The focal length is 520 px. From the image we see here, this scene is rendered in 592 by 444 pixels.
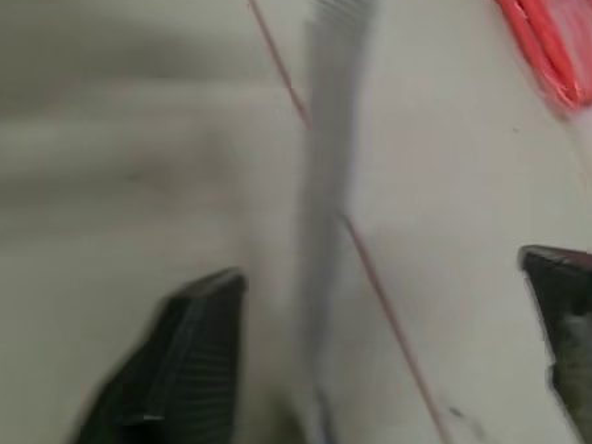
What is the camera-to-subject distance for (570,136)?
0.242 meters

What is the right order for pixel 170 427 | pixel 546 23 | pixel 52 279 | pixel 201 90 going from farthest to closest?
pixel 546 23 → pixel 201 90 → pixel 52 279 → pixel 170 427

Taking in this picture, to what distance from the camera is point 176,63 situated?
0.434 ft

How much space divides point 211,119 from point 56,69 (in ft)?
0.119

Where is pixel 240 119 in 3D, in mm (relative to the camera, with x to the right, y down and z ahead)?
(-14, -27, 139)

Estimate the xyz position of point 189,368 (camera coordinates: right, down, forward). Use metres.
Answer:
(-0.015, 0.020, 0.073)

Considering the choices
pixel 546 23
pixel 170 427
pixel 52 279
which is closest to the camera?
pixel 170 427

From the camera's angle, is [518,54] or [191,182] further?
[518,54]

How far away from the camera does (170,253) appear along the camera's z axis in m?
0.113

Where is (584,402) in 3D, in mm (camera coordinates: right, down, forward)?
(44, 27, 75)

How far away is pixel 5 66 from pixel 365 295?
0.326ft

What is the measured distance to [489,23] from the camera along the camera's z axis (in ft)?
0.908

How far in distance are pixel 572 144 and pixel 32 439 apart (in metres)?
0.245

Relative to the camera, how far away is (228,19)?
0.491ft

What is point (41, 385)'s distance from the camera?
89mm

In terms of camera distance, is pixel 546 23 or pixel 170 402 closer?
pixel 170 402

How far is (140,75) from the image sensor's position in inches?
4.90

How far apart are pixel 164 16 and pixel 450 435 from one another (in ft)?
0.456

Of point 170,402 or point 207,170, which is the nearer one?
point 170,402

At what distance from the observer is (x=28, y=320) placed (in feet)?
0.300

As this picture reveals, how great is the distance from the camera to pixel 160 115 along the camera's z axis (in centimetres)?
12.4

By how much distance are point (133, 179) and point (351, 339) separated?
66mm

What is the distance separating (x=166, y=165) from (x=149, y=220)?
0.59 inches
